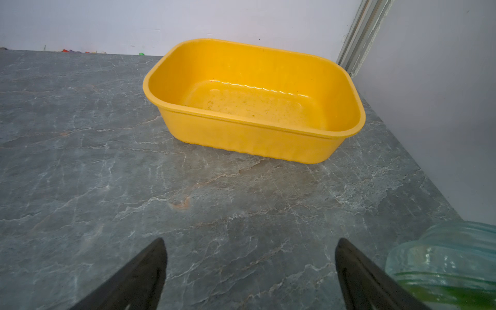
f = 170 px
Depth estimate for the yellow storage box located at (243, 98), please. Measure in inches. 11.4 inches
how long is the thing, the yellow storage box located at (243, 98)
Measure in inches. 9.2 inches
